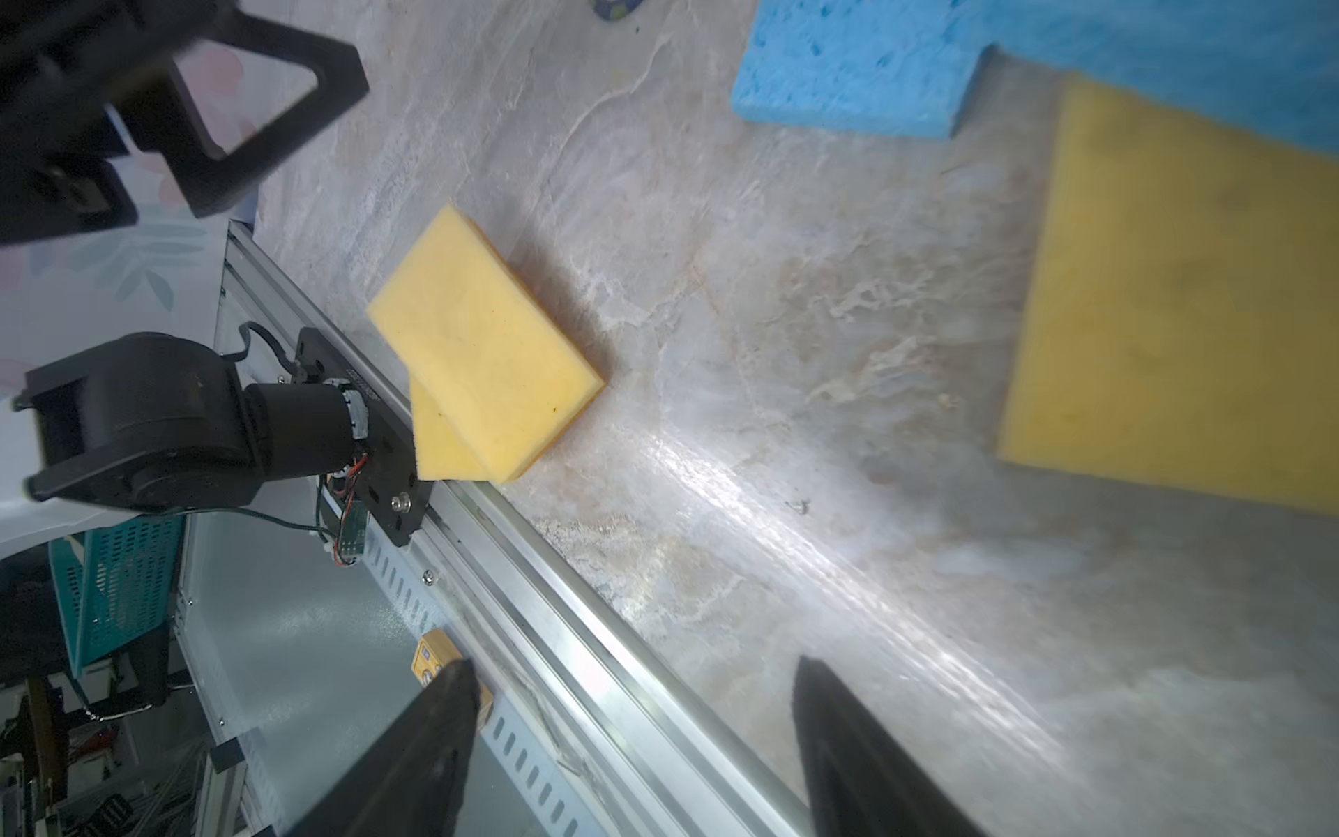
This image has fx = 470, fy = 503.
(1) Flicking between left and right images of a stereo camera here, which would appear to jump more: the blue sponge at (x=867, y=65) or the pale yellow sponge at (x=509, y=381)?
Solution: the blue sponge
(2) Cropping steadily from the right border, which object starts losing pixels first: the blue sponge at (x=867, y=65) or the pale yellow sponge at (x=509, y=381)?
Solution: the blue sponge
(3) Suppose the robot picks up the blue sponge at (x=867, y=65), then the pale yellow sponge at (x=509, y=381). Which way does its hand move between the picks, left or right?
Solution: left
